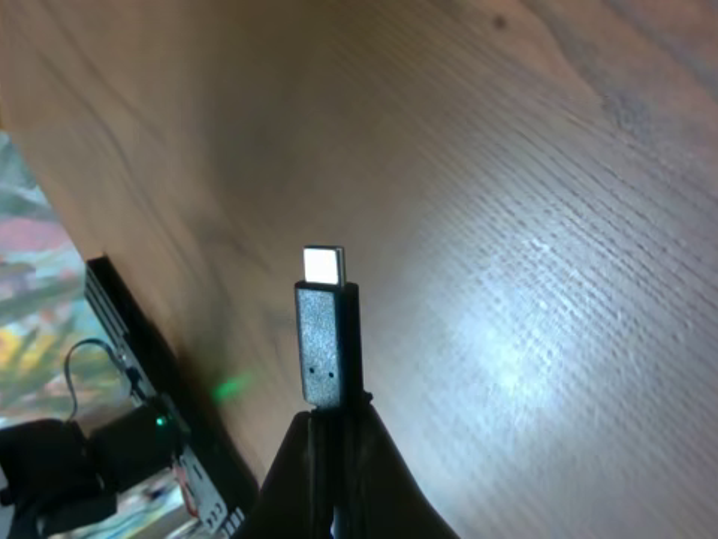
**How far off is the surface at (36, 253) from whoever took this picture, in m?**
Approximately 0.891 m

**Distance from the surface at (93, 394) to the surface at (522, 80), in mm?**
Approximately 1539 mm

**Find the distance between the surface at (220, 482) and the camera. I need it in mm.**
Approximately 401 mm

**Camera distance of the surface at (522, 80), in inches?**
Approximately 7.1 in

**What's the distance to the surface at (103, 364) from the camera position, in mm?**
Approximately 1315 mm

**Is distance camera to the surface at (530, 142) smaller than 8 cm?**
Nope

